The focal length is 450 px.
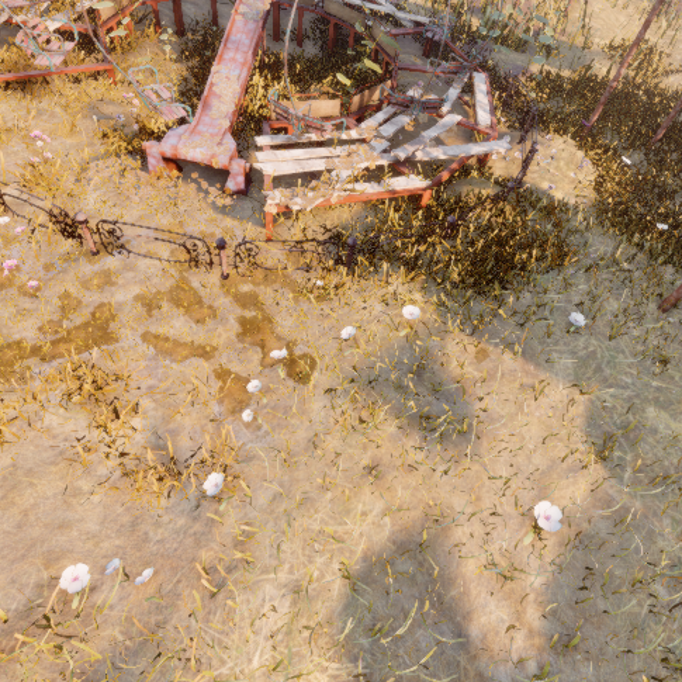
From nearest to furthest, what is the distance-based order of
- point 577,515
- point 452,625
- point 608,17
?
point 452,625 < point 577,515 < point 608,17

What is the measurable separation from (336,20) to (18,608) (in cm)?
1454

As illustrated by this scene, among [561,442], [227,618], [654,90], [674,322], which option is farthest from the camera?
[654,90]

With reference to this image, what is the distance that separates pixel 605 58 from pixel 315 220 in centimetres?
1410

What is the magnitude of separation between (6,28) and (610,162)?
15553 mm

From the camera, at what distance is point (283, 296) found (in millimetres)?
7120

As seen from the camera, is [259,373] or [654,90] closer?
[259,373]

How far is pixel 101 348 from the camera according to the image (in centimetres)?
635

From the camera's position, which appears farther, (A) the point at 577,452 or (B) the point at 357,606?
(A) the point at 577,452

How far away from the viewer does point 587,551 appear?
17.1ft

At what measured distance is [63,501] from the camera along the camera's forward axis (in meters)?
5.34

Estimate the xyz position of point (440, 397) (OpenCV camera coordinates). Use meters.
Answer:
(1.42, 0.77, 6.24)

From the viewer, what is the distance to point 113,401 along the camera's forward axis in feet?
19.0

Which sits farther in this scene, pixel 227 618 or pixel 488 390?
pixel 488 390

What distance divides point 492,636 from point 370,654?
1.35 meters

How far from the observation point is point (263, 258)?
7729 mm

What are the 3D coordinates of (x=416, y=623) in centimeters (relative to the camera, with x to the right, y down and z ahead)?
(81, 293, 475)

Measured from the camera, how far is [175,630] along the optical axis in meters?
4.43

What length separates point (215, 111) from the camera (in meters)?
8.57

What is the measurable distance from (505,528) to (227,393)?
394 cm

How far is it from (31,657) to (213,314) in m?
4.14

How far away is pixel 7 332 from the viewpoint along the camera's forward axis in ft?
20.7

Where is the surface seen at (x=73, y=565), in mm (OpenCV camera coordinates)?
(-2486, 2101, 4548)
